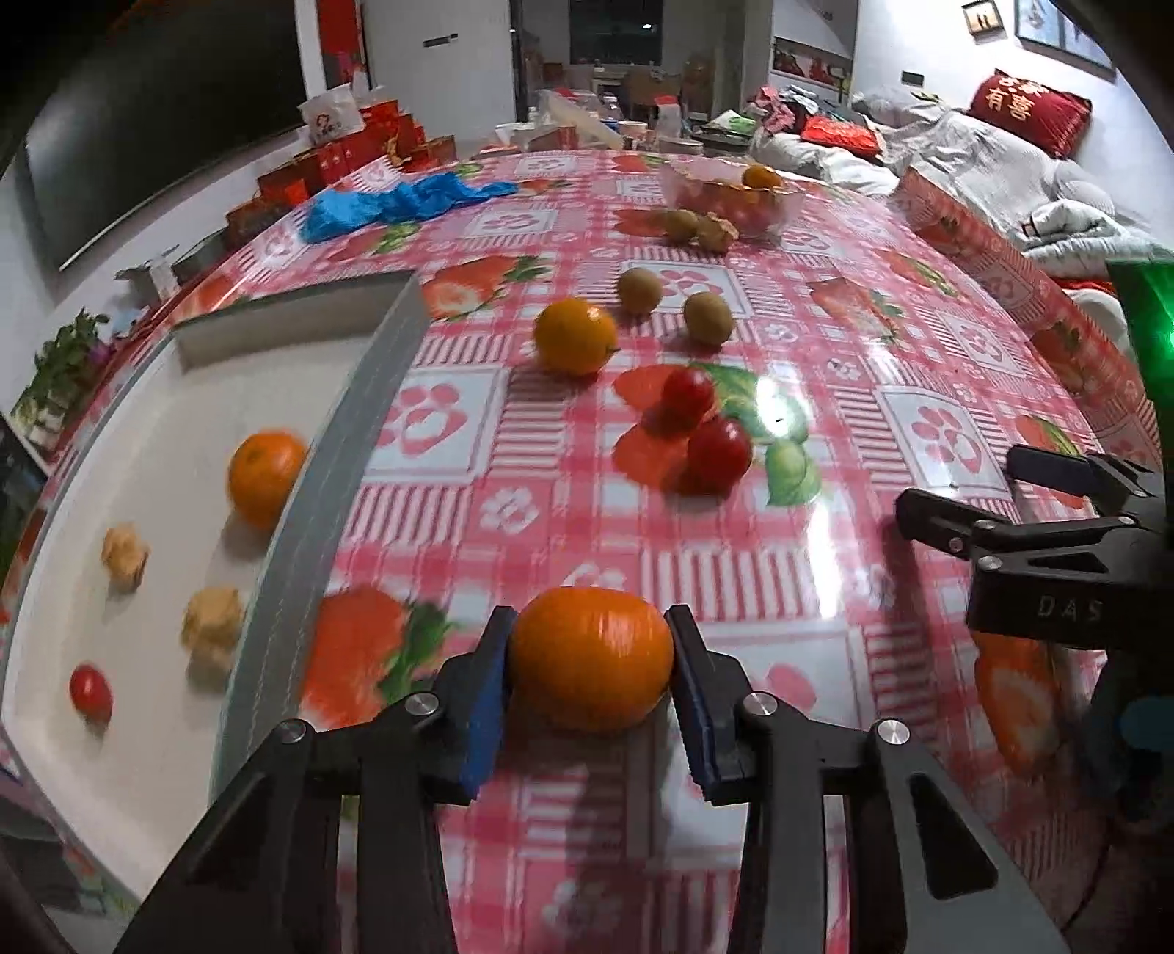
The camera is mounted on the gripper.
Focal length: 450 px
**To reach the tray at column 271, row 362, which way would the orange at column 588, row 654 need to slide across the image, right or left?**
Left.

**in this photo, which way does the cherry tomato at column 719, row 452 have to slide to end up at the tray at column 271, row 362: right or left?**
Left.

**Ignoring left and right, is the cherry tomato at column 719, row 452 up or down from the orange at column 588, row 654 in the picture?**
Up.

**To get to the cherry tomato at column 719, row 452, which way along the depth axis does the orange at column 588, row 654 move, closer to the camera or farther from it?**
Farther.

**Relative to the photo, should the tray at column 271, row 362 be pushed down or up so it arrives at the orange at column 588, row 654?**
Down.

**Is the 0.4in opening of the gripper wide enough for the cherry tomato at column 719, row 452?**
No.

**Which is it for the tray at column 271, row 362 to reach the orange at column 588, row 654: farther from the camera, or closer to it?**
Closer.

